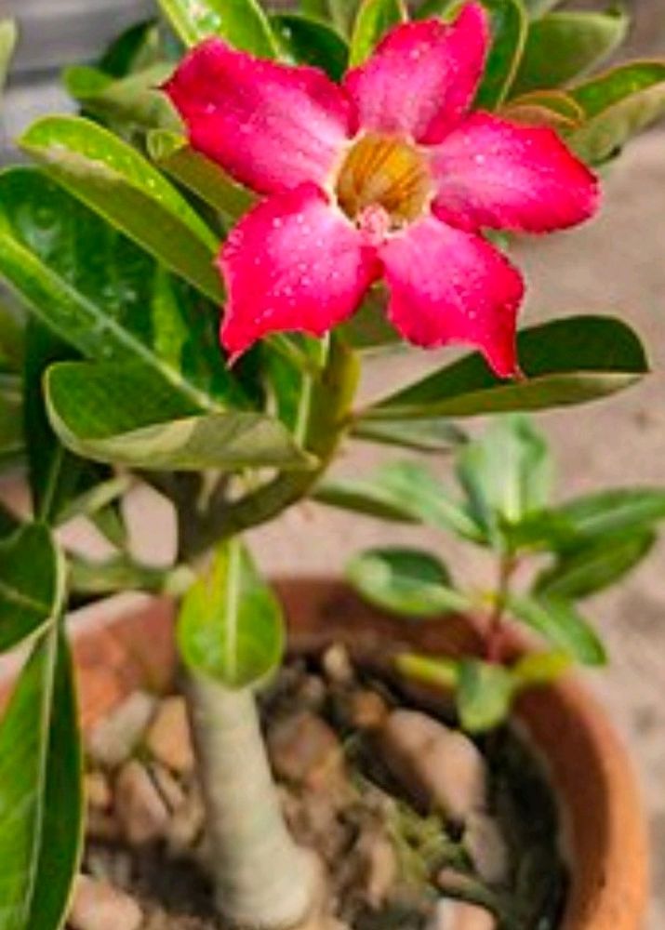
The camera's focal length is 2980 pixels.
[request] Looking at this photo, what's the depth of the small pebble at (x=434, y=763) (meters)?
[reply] 0.822 meters
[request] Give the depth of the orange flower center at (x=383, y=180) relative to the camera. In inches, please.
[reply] 21.8 inches
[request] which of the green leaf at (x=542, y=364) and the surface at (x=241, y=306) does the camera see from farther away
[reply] the green leaf at (x=542, y=364)
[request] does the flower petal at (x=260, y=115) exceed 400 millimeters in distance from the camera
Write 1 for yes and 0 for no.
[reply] 1
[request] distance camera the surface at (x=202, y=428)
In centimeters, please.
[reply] 56.8 centimeters
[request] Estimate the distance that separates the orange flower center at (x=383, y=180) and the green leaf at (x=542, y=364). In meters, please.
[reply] 0.080 meters
